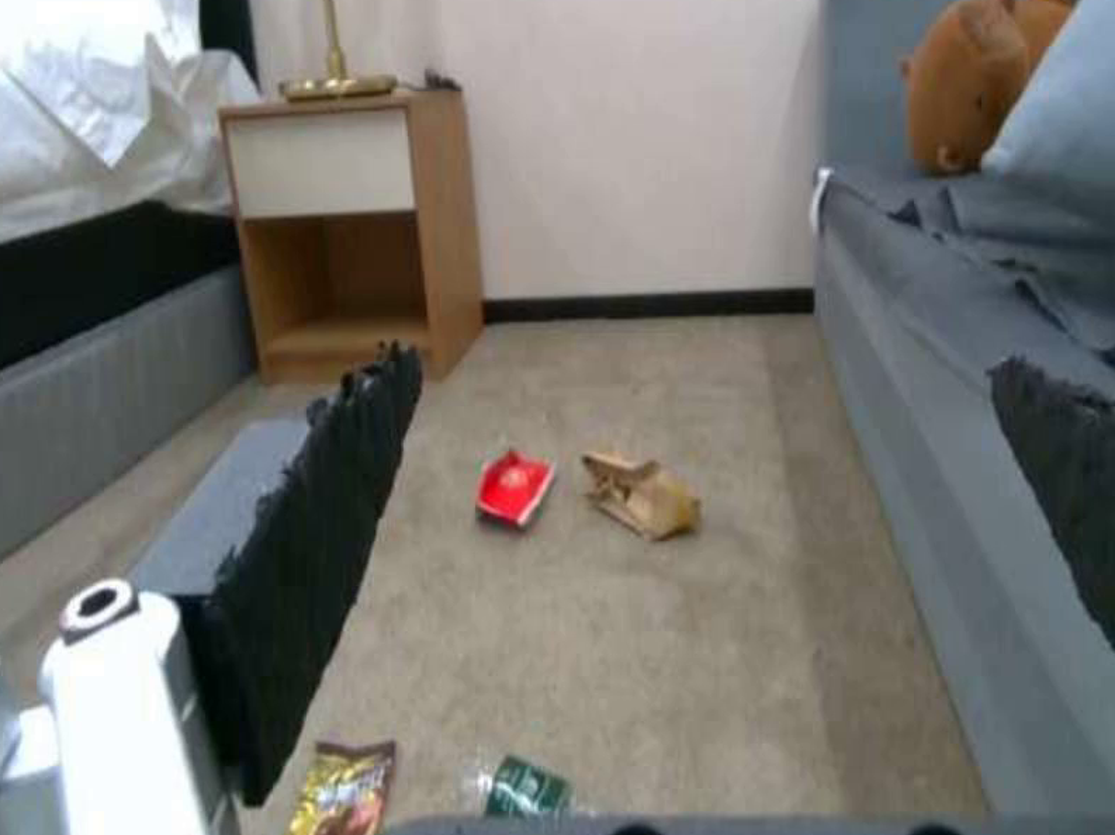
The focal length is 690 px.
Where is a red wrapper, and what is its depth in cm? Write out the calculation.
Location: (513, 488)
Opposite edges: (481, 477), (543, 500)
Size in the image = √((543 − 481)² + (500 − 477)²) = 66 px
Actual size ≈ 9.2 cm
Depth = focal length × actual size / size in the image = 690 × 9.2 / 66 = 96.2 cm
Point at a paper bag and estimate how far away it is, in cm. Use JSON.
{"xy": [640, 496], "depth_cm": 94.1}
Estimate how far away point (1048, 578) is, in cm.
41.5
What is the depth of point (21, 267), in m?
1.02
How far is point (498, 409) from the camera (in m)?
1.30
